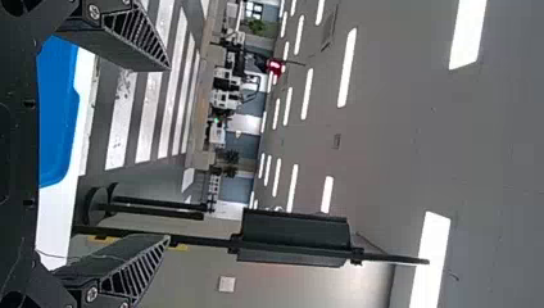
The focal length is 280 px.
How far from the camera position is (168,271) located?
2231 millimetres

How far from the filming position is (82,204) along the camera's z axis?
2027mm

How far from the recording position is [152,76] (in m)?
3.133

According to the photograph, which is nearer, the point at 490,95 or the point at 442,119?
the point at 490,95

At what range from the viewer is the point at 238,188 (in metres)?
10.604

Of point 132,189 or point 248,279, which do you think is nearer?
point 248,279

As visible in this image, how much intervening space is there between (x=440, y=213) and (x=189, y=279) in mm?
2052

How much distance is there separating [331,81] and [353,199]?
2377 millimetres

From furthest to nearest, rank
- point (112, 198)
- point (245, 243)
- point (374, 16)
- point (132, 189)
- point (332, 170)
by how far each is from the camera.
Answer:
1. point (332, 170)
2. point (374, 16)
3. point (132, 189)
4. point (112, 198)
5. point (245, 243)

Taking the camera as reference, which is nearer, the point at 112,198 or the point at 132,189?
the point at 112,198

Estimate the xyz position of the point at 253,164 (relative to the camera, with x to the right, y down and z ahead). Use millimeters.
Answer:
(-725, 474, 10527)

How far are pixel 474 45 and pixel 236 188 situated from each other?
30.433 feet

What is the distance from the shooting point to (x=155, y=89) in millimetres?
3347

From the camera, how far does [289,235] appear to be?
5.642ft

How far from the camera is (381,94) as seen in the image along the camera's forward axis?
324.5cm

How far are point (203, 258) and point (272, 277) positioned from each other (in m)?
0.606

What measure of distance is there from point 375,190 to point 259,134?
8.183m

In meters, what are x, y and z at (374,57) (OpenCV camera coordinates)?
(1.298, -1.223, 3.543)

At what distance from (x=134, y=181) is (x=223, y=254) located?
4.743 feet

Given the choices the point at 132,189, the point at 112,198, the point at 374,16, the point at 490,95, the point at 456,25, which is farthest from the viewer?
the point at 374,16

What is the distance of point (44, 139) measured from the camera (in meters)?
0.341

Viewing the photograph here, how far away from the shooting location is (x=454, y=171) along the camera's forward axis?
2.051 metres

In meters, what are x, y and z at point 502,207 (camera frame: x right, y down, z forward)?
(1.386, 0.332, 1.660)
